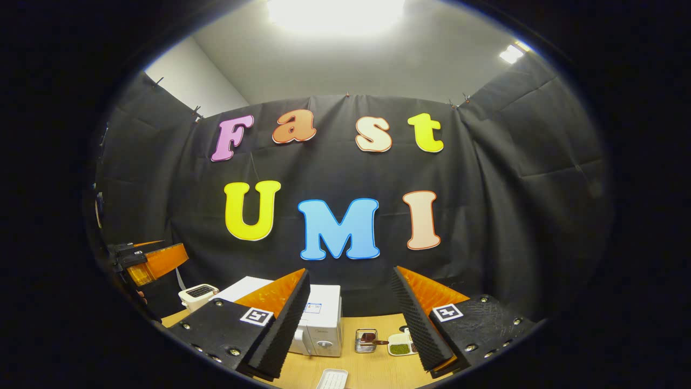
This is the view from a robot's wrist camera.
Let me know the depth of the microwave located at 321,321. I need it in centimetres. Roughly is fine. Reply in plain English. From where the picture was taken, the microwave located at 321,321 is about 34 cm away.
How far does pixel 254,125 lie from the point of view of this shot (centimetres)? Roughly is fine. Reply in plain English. Relative to the camera, pixel 254,125 sits at a depth of 75 cm.
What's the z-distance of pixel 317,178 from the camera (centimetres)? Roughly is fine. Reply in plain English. Looking through the camera, pixel 317,178 is about 73 cm away.
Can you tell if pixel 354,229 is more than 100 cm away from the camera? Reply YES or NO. NO
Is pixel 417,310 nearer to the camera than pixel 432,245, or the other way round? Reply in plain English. Out of pixel 432,245 and pixel 417,310, closest to the camera is pixel 417,310.
